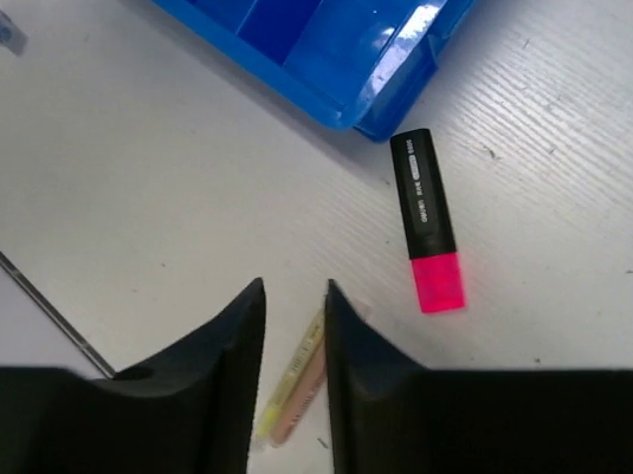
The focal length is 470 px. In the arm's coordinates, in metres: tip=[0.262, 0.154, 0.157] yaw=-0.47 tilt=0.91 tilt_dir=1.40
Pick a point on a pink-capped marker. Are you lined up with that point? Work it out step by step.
Pink-capped marker: pixel (428, 237)
Spot straight below the gripper: (388, 256)
Offset right in the image ≈ 0.026 m
Offset up in the image ≈ 0.013 m
Image right, in the arm's axes = (cos(yaw), sin(yaw)) = (cos(-0.47), sin(-0.47)) = (0.892, -0.453)
Image up, in the arm's axes = (-sin(yaw), cos(yaw)) = (0.453, 0.892)
Move = offset right × image right + offset up × image up = 0.026 × (0.892, -0.453) + 0.013 × (0.453, 0.892) = (0.029, 0.000) m
Goal = tip + move = (0.262, 0.154) + (0.029, 0.000) = (0.291, 0.154) m
Length of the move = √(0.029² + 0.000²) = 0.029 m
Lined up (within 0.02 m)? 0.029 ≥ 0.02, so no
